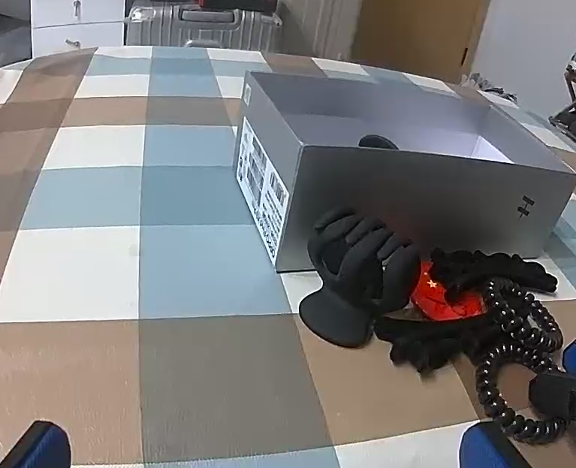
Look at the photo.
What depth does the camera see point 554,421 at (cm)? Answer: 15.7
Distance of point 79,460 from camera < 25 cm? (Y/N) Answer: Y
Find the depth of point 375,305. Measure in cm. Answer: 17.8
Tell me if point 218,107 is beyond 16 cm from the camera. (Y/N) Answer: Y
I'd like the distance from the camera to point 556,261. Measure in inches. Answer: 10.9
